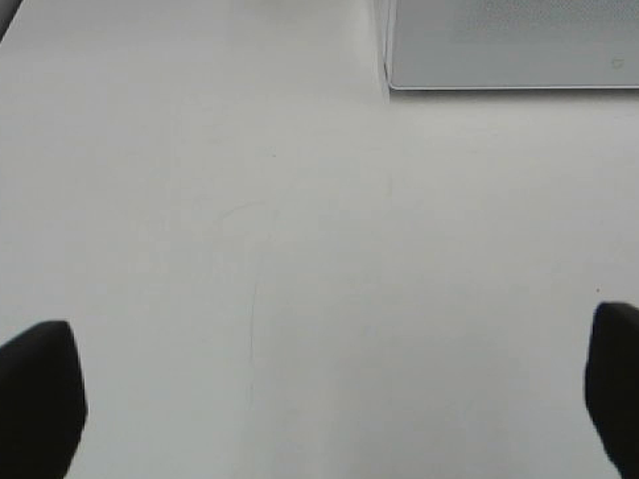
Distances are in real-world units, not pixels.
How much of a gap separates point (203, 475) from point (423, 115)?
1.039 feet

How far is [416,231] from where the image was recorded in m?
0.45

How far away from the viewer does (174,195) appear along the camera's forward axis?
478 millimetres

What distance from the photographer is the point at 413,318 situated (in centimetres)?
40.8

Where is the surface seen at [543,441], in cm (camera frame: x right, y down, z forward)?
(12.2, 11.0, 35.9)

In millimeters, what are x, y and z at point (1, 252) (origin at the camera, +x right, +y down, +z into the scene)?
(-213, 9, 449)

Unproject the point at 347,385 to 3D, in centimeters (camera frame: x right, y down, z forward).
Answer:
(1.7, 8.5, 38.2)

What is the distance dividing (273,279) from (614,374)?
1.073 feet

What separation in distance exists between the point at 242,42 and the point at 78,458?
1.250 feet

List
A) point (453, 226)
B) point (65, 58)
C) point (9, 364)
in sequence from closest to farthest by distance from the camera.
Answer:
point (9, 364) → point (453, 226) → point (65, 58)

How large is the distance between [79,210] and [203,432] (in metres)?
0.20

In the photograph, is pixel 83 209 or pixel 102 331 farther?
pixel 83 209

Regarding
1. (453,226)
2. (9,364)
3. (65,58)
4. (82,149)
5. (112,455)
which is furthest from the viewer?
(65,58)

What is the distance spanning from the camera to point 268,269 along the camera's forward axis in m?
0.43

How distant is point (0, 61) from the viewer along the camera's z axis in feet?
1.92

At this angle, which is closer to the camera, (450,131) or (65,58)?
(450,131)

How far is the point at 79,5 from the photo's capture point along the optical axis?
63.5cm

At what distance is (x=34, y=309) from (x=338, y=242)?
0.650 feet

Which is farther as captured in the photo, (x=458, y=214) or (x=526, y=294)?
(x=458, y=214)

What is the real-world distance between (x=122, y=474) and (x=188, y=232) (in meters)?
0.16

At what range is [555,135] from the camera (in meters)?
0.50

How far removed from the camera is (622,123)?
50.9 centimetres

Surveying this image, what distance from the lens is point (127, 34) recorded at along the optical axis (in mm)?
603
